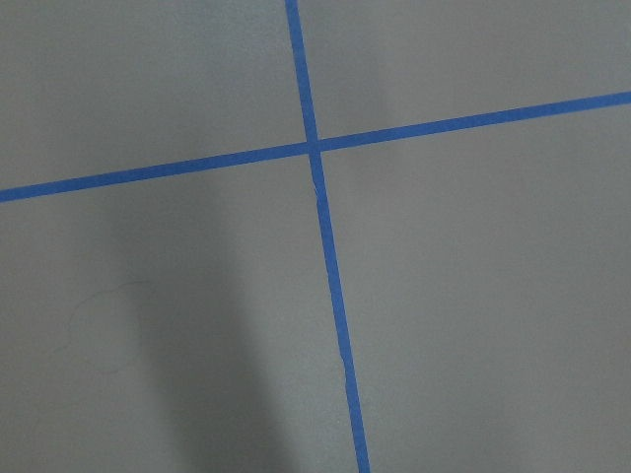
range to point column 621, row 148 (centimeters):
39
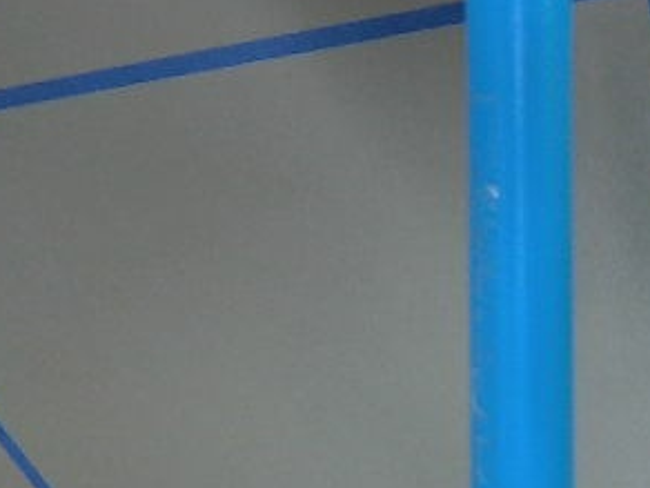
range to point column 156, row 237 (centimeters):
50
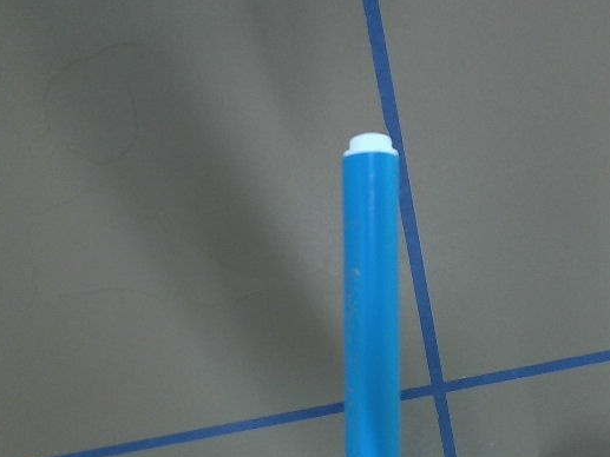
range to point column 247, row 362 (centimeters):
42
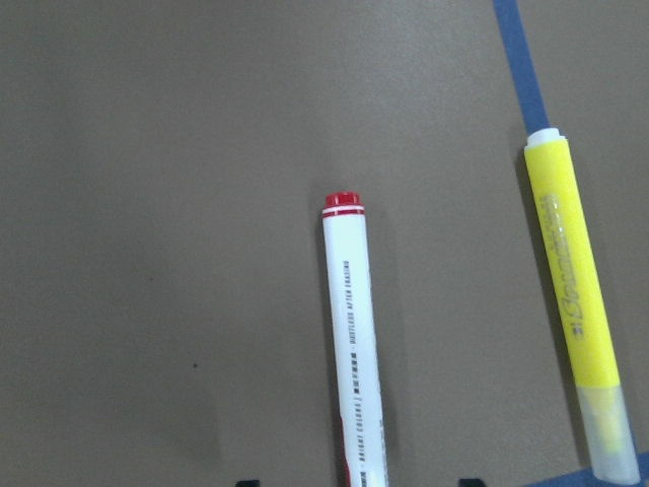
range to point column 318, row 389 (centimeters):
18
